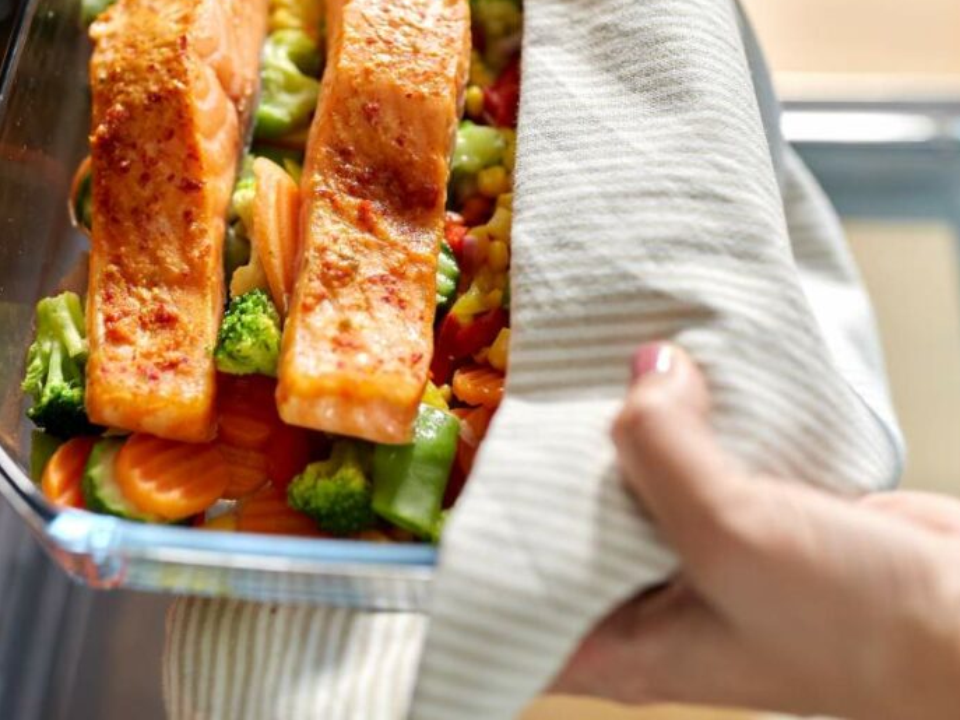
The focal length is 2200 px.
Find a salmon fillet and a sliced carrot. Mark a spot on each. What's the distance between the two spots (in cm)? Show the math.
Salmon fillet: pixel (377, 169), depth ~ 66.9 cm
Sliced carrot: pixel (275, 228), depth ~ 67.2 cm
Offset across the image ~ 3.6 cm
Depth offset = 67.2 - 66.9 = 0.3 cm
Total distance = sqrt(offset across the image**2 + depth offset**2) = sqrt(3.6**2 + 0.3**2) = 3.6 cm
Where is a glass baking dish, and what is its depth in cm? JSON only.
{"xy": [56, 126], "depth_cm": 71.5}
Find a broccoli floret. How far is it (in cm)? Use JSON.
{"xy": [57, 366], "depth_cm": 65.1}
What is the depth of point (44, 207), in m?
0.696
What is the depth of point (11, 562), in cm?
77.1
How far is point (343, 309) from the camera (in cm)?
63.9
